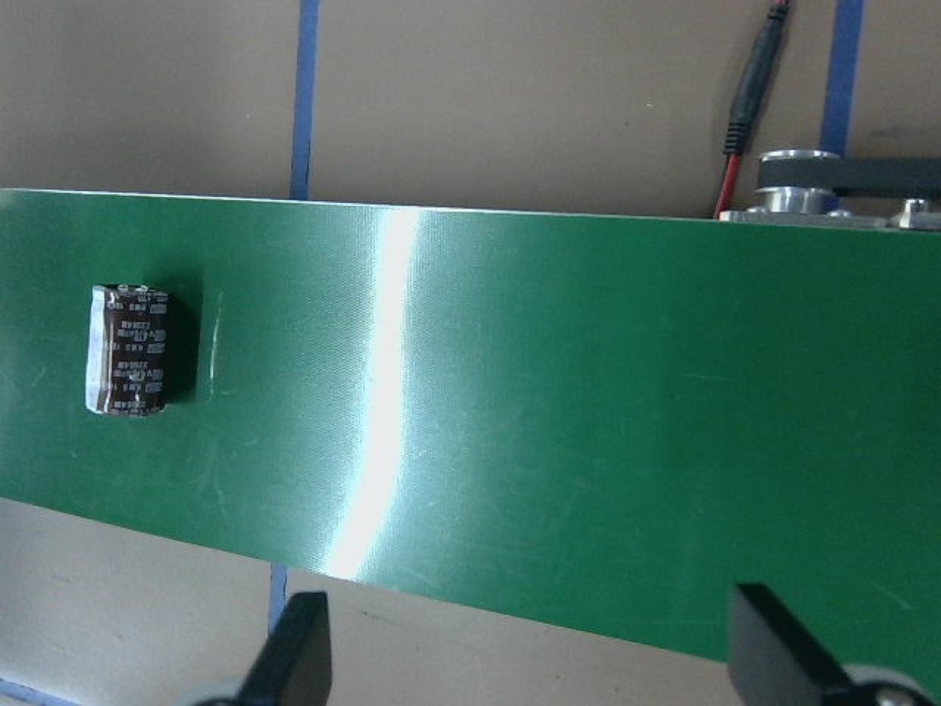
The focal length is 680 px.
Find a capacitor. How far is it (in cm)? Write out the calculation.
Position in the image: (125, 368)
Endpoints: (123, 416), (129, 286)
Apparent size = sqrt((129 - 123)**2 + (416 - 286)**2) = 130 px
Actual size ~ 5.3 cm
Distance = focal length * actual size / apparent size = 680 * 5.3 / 130 = 27.7 cm
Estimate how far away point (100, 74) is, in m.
0.376
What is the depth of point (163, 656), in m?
0.398
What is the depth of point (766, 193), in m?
0.249
